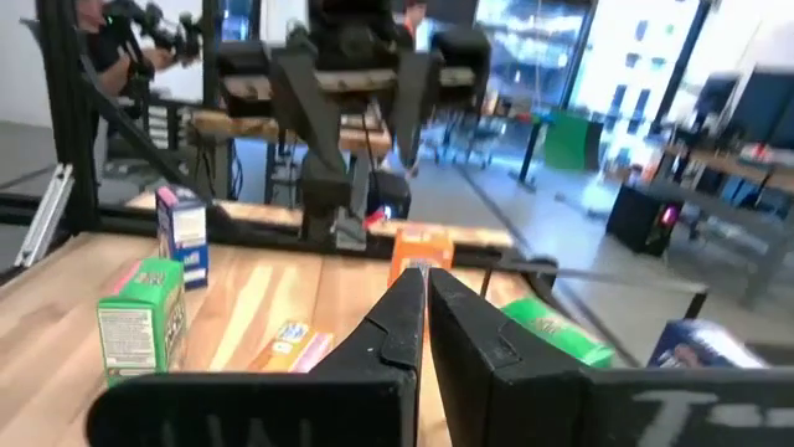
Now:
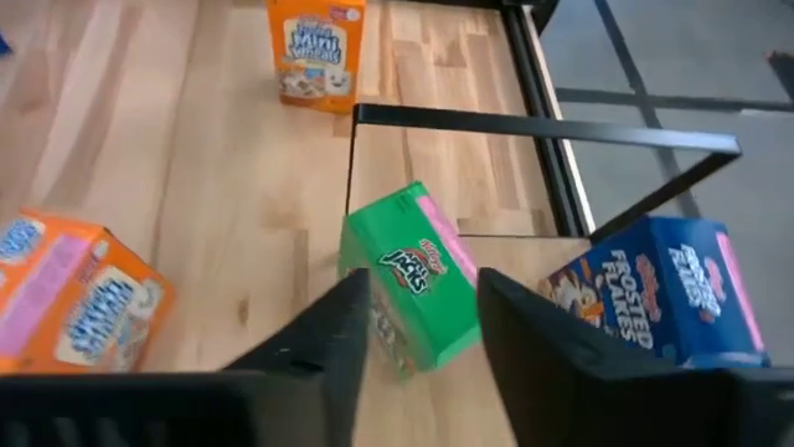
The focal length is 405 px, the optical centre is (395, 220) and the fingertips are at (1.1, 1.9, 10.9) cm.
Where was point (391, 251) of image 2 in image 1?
[533, 319]
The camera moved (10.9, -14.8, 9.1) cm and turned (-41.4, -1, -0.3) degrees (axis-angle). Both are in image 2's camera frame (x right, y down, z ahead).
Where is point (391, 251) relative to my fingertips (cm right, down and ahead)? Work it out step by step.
In image 1: (533, 319)
Lens distortion: small
Corrected for the turn = (533, 319) rotated by (41.4, 1, 0.3) degrees = (555, 8)
Shift in y = 8 - 251 = -243 px
Pixels from centre = 8 - 220 = -212 px
Depth = (focal length * move down - pixels from centre * move ahead) / shift = (405 * (-14.8) - (-212) * 9.1) / (-243) = (-5994 - (-1929.2)) / (-243) = -4064.8 / (-243) = 16.7 cm
Right of the camera = (x - centre x) * depth / focal length = (391 - 395) * 16.7 / 405 = -0.2 cm
Down from the camera = (y - centre y) * depth / focal length = (251 - 220) * 16.7 / 405 = 1.3 cm
From the fingertips = (right, down, depth) - fingertips = (-0.2, 1.3, 16.7) - (1.1, 1.9, 10.9) = (-1.3, -0.6, 5.8) cm
Between the fingers? no
